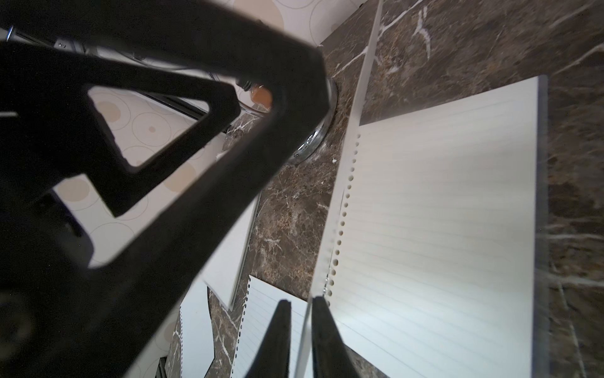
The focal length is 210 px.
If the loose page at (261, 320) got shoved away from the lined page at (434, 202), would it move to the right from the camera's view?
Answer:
No.
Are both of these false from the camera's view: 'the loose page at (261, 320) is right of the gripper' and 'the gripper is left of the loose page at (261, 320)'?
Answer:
Yes.
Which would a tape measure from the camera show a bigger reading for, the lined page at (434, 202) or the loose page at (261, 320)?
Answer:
The loose page.
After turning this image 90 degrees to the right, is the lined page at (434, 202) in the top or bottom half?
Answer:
Bottom.
